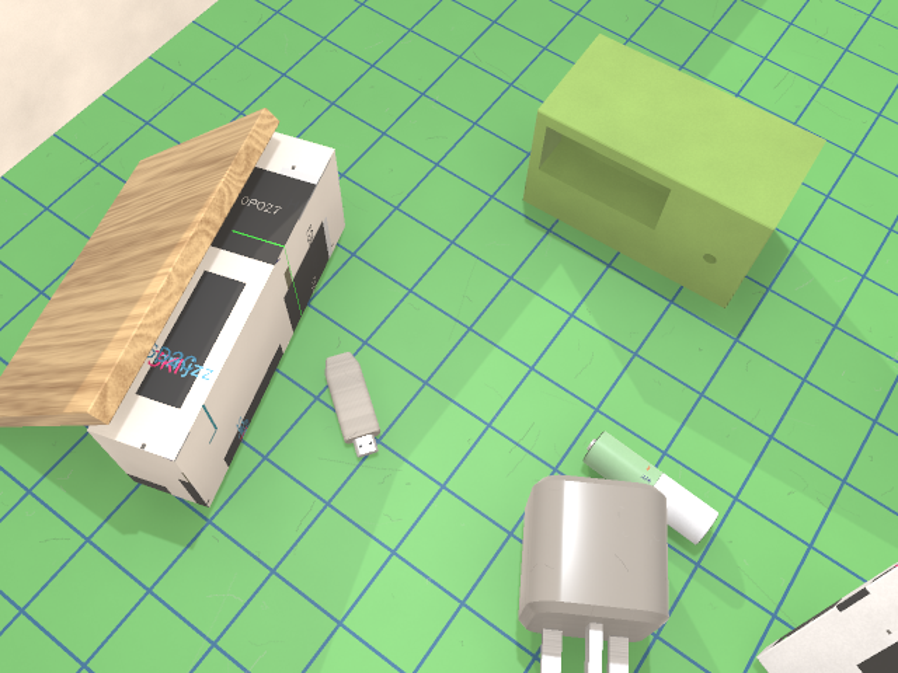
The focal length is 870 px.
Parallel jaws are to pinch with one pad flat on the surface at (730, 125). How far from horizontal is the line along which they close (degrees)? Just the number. 90
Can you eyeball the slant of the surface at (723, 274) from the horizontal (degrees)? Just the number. 90
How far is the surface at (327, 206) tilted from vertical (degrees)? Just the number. 0
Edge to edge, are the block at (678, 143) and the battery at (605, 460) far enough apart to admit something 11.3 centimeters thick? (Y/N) N
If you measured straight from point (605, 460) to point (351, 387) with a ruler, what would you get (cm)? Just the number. 10.0
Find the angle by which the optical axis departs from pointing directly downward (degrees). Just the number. 28
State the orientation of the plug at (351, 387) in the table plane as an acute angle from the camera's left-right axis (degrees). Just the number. 72
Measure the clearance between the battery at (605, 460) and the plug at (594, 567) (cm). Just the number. 0.5
